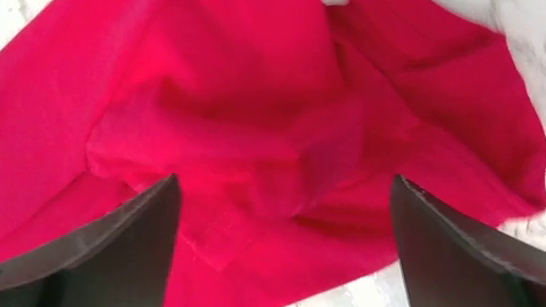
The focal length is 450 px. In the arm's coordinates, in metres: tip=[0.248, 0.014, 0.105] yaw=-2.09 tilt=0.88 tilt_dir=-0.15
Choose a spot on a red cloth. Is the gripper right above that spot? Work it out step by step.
Red cloth: at (194, 58)
Going straight down, the gripper lands at: (347, 159)
Gap right in the picture ≈ -0.087 m
Gap up in the picture ≈ 0.052 m
Picture right, in the arm's axes = (cos(yaw), sin(yaw)) = (cos(-2.09), sin(-2.09)) = (-0.496, -0.868)
Picture up, in the arm's axes = (-sin(yaw), cos(yaw)) = (0.868, -0.496)
Move = gap right × picture right + gap up × picture up = -0.087 × (-0.496, -0.868) + 0.052 × (0.868, -0.496) = (0.088, 0.050) m
Goal = tip + move = (0.248, 0.014) + (0.088, 0.050) = (0.336, 0.064) m
Distance to move = √(0.088² + 0.050²) = 0.101 m
Lined up (within 0.02 m)? 0.101 ≥ 0.02, so no
